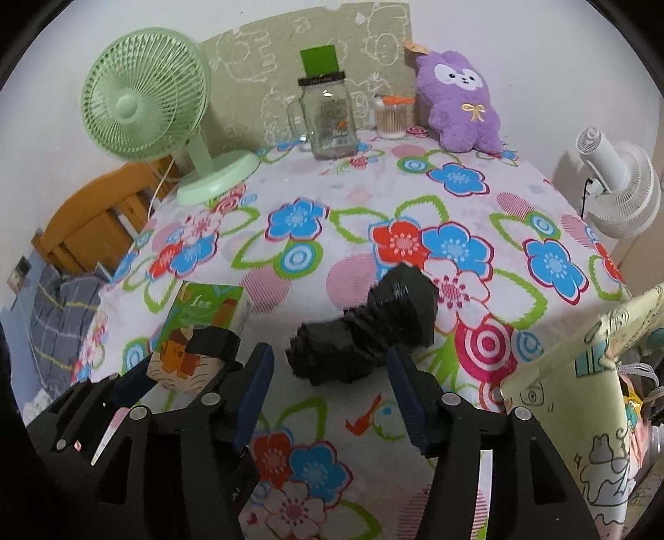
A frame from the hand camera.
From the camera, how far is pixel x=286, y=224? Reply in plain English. The depth of pixel x=286, y=224 is 0.281 m.
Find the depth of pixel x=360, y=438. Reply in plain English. From where the picture was taken, pixel x=360, y=438 is about 0.138 m away.
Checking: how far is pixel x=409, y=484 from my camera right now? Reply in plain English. Relative to the camera, pixel x=409, y=484 sits at a depth of 0.113 m.
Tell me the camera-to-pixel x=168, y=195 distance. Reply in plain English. Pixel x=168, y=195 sits 0.444 m from the camera.
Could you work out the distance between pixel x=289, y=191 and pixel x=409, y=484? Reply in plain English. Pixel x=289, y=191 and pixel x=409, y=484 sit about 0.341 m from each other.
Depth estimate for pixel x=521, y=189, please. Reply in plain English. From the lens, pixel x=521, y=189 is about 0.259 m away.
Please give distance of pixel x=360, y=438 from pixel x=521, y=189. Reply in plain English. In the real scene, pixel x=360, y=438 and pixel x=521, y=189 are separated by 0.354 m, point to point.
